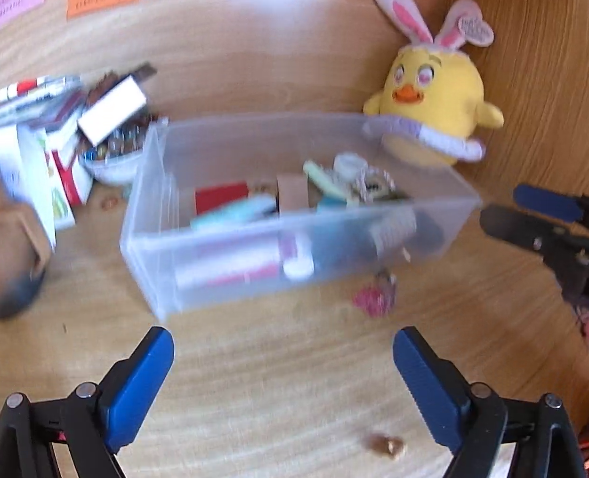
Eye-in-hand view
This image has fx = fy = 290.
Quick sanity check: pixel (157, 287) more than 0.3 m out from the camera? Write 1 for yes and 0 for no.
0
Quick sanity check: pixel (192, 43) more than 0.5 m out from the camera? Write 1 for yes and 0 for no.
0
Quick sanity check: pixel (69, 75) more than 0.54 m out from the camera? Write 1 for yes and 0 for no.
0
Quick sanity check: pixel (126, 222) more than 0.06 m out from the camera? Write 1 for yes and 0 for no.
1
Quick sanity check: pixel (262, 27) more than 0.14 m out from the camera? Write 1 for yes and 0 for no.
1
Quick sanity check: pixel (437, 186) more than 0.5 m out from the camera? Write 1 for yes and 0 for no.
0
